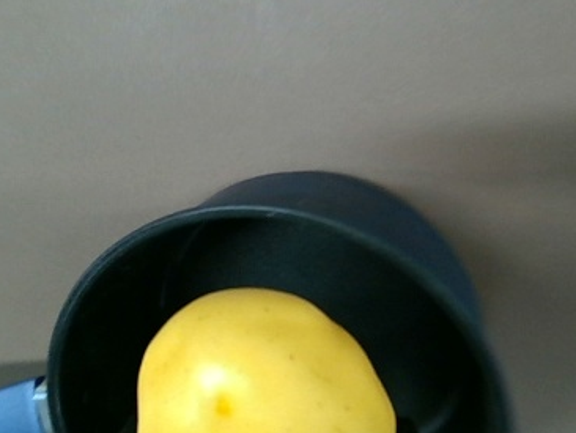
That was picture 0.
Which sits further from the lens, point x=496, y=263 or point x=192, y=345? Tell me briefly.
Point x=496, y=263 is the more distant one.
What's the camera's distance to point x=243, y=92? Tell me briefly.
10.7 in from the camera.
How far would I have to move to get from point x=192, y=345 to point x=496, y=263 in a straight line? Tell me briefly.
6.6 in
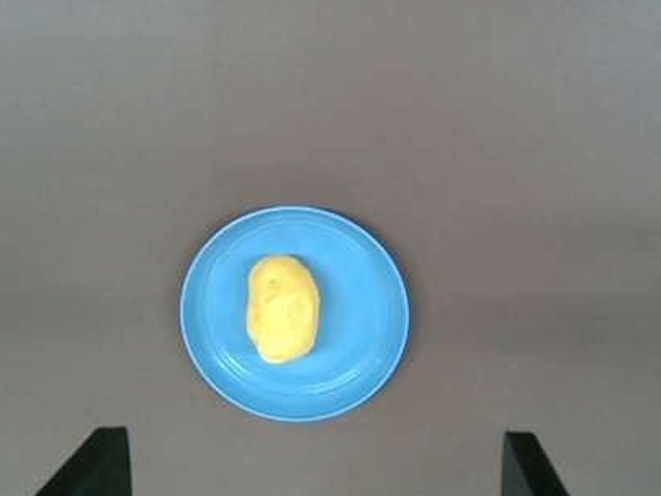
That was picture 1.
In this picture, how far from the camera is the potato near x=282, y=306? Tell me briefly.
It's 20.6 in away.
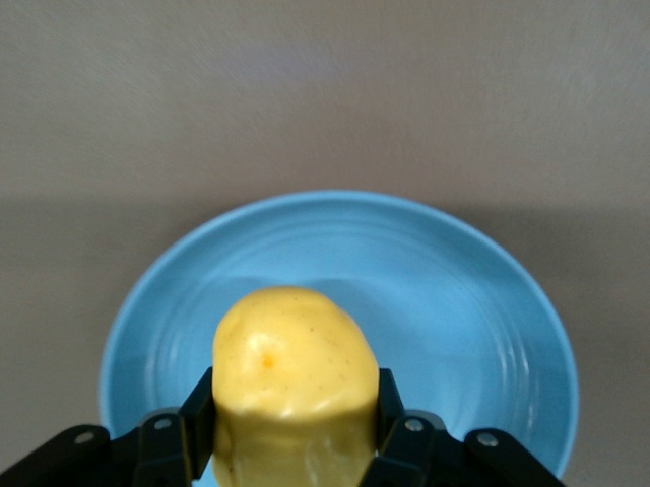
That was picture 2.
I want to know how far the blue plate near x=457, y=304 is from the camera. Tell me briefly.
The camera is 6.4 in from the blue plate near x=457, y=304.
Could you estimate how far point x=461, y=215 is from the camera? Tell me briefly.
That's 6.4 in.
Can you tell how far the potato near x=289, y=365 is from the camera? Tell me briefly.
Its depth is about 5.4 in.
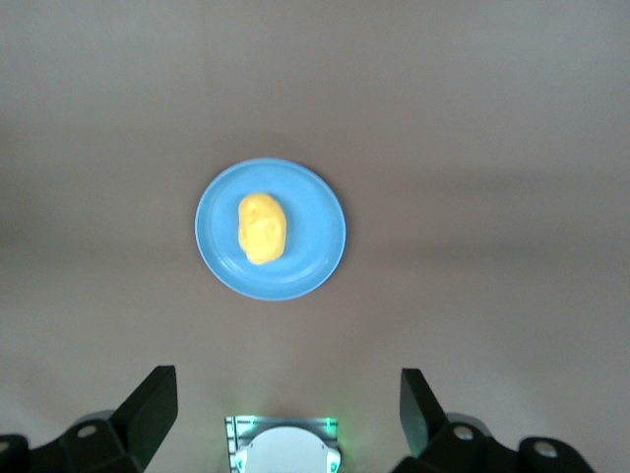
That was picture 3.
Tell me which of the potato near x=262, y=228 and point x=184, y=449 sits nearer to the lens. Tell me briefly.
Pretty sure it's the potato near x=262, y=228.
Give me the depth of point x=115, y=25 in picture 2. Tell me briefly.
Maybe 5.9 in.
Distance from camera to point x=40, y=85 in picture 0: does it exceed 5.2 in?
yep
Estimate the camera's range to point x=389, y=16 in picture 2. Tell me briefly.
It's roughly 5.7 in from the lens.
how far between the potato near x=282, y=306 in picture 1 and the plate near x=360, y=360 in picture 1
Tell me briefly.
Roughly 3.8 in.
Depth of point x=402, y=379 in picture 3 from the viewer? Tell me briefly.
About 5.6 in.
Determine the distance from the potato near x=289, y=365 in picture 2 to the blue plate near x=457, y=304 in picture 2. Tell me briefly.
Approximately 2.9 in.
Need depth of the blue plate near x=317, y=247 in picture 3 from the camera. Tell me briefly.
Its depth is about 20.4 in.
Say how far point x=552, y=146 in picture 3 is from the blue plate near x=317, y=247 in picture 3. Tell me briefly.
About 12.7 in.
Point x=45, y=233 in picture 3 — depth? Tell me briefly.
It's roughly 20.8 in from the lens.
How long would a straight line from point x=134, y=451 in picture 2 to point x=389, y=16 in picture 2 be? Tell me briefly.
About 6.5 in apart.
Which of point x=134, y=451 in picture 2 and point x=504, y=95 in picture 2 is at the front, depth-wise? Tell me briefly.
Point x=134, y=451 in picture 2 is nearer.
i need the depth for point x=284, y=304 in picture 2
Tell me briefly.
About 5.9 in.
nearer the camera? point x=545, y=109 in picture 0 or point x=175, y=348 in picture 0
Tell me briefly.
Point x=175, y=348 in picture 0 is the nearer one.
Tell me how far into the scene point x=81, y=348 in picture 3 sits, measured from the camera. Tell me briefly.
It's roughly 23.7 in from the lens.
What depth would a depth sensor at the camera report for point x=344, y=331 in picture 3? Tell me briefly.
Estimated at 22.7 in.
